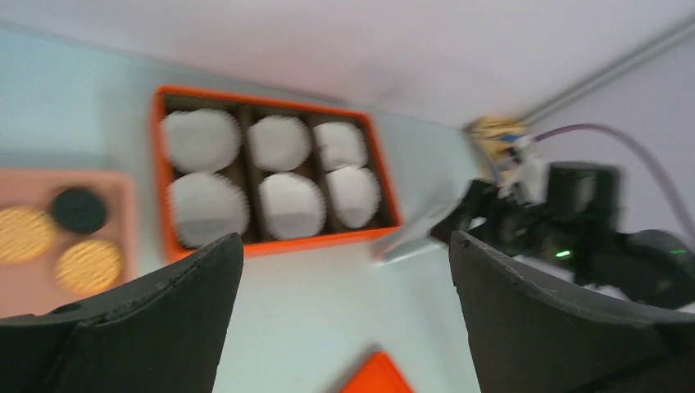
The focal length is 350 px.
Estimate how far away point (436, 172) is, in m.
0.726
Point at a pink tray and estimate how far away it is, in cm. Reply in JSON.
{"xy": [32, 295], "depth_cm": 29.9}
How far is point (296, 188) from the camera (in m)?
0.496
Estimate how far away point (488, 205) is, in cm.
45.1
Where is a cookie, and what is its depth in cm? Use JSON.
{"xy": [27, 225], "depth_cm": 30.6}
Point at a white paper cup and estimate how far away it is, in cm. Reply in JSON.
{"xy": [208, 201], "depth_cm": 41.6}
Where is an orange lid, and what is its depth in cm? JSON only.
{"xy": [377, 368], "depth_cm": 47.9}
